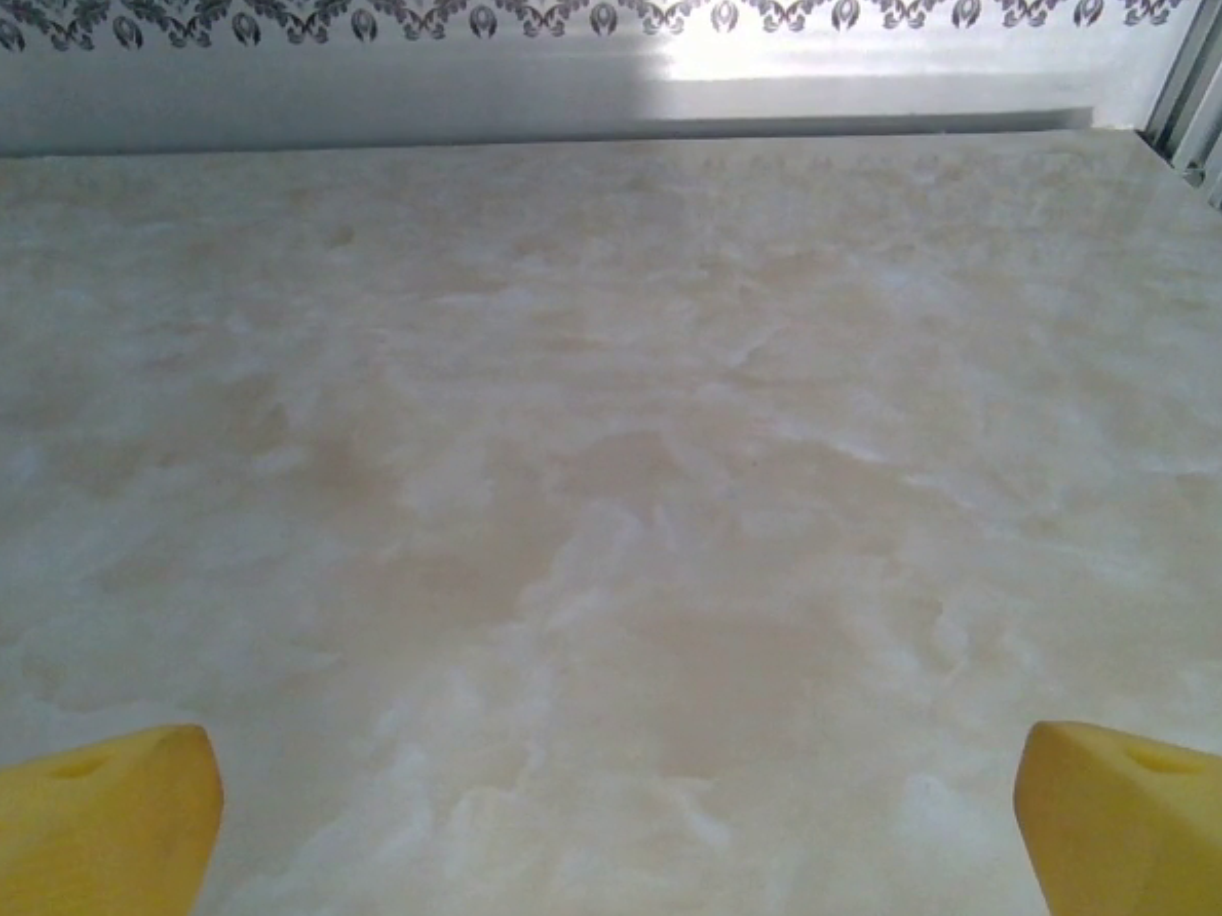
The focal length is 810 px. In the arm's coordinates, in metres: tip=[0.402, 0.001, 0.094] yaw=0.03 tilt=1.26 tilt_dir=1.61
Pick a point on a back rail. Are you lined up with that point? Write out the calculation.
Back rail: at (576, 99)
Where the gripper would land if lowered vertically: below the image
Error right in the image ≈ -0.021 m
Error up in the image ≈ 0.395 m
Image right, in the arm's axes = (cos(yaw), sin(yaw)) = (cos(0.03), sin(0.03)) = (1.000, 0.030)
Image up, in the arm's axes = (-sin(yaw), cos(yaw)) = (-0.030, 1.000)
Move = error right · image right + error up · image up = -0.021 · (1.000, 0.030) + 0.395 · (-0.030, 1.000) = (-0.033, 0.394) m
Goal = tip + move = (0.402, 0.001) + (-0.033, 0.394) = (0.369, 0.395) m
Distance to move = √((-0.033)² + 0.394²) = 0.395 m
Lined up (within 0.02 m)? 0.395 ≥ 0.02, so no
